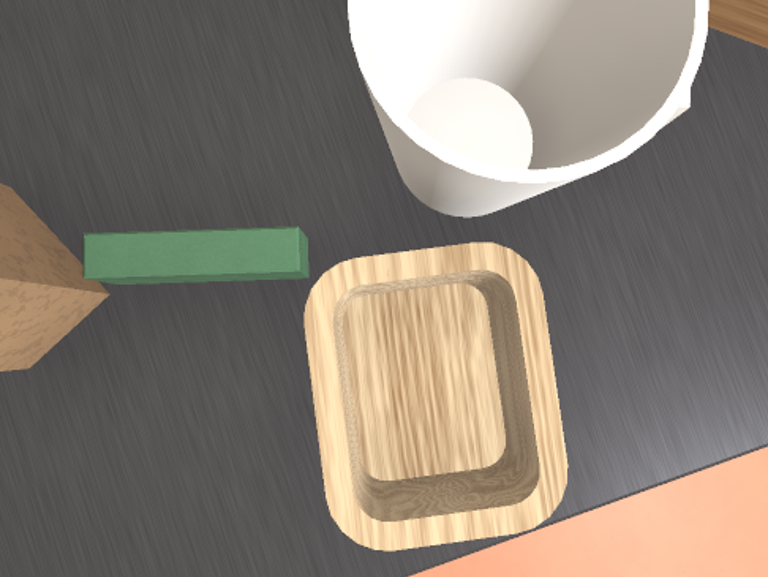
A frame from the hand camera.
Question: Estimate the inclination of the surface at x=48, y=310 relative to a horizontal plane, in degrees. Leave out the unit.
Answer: 90

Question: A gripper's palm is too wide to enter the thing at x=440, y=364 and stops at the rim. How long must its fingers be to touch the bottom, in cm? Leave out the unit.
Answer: 5.0

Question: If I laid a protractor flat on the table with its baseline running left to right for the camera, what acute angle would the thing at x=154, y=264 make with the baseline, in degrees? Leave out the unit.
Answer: 2

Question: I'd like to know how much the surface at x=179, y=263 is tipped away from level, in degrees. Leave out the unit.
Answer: 0

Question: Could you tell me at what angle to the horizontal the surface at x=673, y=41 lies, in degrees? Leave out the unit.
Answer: 83

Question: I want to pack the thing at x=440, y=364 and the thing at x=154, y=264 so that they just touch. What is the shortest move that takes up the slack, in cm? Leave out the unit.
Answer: 1.1

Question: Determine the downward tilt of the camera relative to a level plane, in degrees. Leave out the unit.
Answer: 86

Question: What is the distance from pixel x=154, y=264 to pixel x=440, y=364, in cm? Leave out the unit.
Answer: 10.7

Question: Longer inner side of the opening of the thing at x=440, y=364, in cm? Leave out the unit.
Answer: 6.9

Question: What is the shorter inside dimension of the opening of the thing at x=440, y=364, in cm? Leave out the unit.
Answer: 5.5

